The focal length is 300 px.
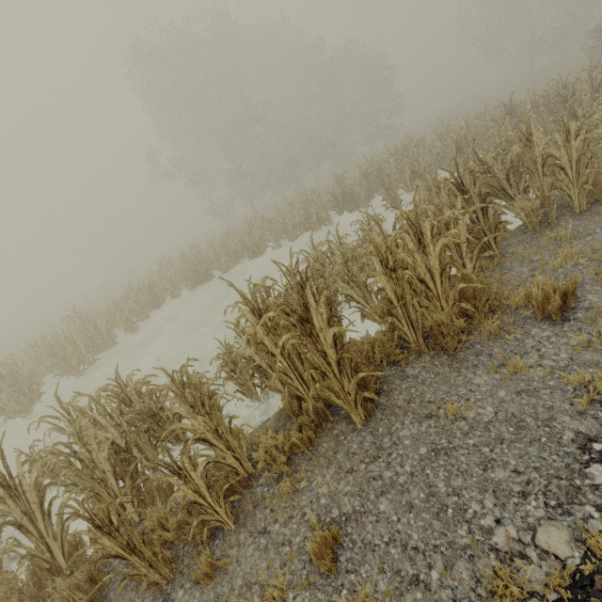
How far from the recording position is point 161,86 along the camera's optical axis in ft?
79.2

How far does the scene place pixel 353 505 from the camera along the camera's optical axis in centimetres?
273

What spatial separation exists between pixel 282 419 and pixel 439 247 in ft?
9.74

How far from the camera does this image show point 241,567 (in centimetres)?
269

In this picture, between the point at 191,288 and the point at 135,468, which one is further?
the point at 191,288

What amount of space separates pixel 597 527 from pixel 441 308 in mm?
2442

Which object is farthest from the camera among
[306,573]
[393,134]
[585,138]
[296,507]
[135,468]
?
[393,134]

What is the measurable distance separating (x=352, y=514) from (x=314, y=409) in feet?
4.06

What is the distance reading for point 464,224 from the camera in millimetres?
4449

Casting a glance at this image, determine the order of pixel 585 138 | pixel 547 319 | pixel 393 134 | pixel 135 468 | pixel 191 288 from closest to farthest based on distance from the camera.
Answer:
pixel 547 319 → pixel 135 468 → pixel 585 138 → pixel 191 288 → pixel 393 134

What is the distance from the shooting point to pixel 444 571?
2.09 m

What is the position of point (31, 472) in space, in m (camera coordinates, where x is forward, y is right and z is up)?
(3.82, -3.42, -2.18)

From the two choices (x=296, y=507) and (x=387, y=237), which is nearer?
(x=296, y=507)

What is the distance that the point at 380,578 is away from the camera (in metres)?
2.20

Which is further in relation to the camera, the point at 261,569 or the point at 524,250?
the point at 524,250

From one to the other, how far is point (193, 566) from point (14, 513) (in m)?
2.54

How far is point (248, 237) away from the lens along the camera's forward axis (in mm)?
15789

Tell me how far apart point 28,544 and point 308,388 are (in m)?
6.03

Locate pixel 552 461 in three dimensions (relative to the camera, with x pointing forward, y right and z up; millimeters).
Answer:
(2361, 1974, -1258)

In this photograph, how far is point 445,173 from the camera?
14070 mm

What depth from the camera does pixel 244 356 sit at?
5172mm

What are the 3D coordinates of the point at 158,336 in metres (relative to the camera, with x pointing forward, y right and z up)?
(13.05, -6.18, -1.53)
